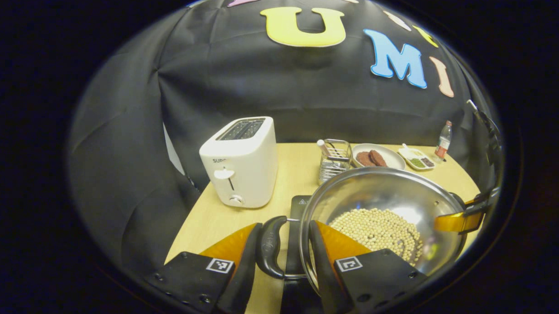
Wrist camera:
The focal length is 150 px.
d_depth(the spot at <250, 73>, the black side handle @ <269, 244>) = 0.38 meters.
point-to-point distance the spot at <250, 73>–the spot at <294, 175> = 0.48 meters.
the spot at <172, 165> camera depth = 0.59 meters.
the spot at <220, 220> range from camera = 0.29 meters.
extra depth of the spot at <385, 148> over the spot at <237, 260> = 0.44 meters.
